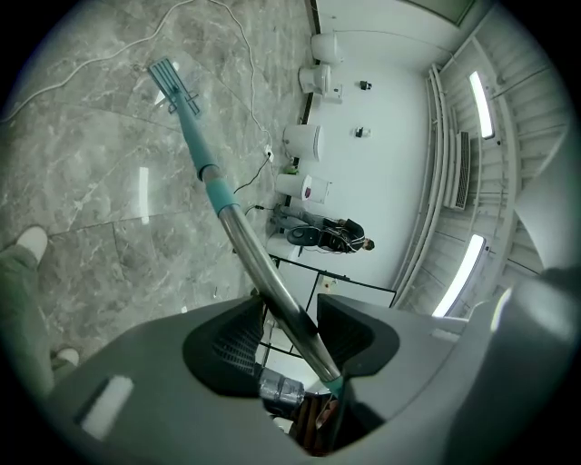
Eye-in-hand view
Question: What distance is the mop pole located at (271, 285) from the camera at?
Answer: Around 3.8 inches.

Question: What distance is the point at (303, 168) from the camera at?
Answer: Around 94.9 inches.

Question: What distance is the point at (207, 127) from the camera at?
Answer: Around 23.3 inches.

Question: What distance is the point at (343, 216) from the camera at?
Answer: Around 95.1 inches.

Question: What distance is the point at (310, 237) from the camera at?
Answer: Around 71.6 inches.

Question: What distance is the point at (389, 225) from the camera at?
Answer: Around 87.7 inches.

